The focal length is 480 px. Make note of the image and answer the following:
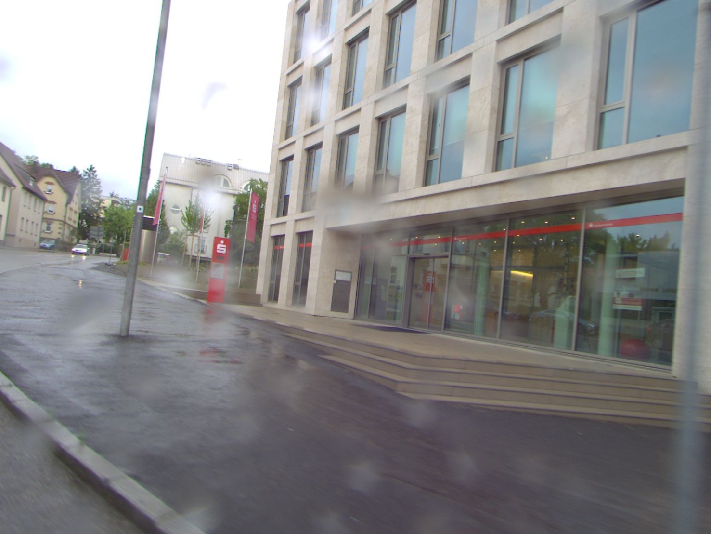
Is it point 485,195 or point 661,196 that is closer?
point 661,196

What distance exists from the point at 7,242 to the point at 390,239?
181ft

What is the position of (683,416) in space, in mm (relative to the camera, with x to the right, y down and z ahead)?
(4883, 2138, 7135)

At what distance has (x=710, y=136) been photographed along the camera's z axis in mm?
1826

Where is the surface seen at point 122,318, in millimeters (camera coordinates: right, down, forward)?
(-4691, 989, 9408)

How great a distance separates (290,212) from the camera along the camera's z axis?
22253 mm

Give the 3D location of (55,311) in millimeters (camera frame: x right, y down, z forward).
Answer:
(-5854, 838, 9098)

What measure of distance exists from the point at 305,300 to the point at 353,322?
428 cm

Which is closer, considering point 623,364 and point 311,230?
point 623,364

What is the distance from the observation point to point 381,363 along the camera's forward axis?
741cm

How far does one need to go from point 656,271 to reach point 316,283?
34.1 m

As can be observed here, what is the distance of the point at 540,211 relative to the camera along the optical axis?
40.2 ft

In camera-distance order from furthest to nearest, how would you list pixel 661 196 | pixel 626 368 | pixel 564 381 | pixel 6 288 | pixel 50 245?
pixel 50 245 > pixel 6 288 > pixel 661 196 > pixel 626 368 > pixel 564 381

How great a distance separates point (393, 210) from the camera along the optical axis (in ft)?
52.3

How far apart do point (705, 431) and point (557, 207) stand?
6.16 meters

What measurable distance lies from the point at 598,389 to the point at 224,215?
6318cm

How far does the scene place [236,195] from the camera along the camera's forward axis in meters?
63.3

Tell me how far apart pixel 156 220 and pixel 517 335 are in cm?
2223

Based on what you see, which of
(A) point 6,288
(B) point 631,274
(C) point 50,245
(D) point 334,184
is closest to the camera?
(A) point 6,288

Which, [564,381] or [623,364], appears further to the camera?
[623,364]

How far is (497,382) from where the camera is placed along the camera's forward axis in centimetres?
711

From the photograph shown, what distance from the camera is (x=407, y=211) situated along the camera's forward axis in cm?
1529

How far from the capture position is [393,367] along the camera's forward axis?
719cm
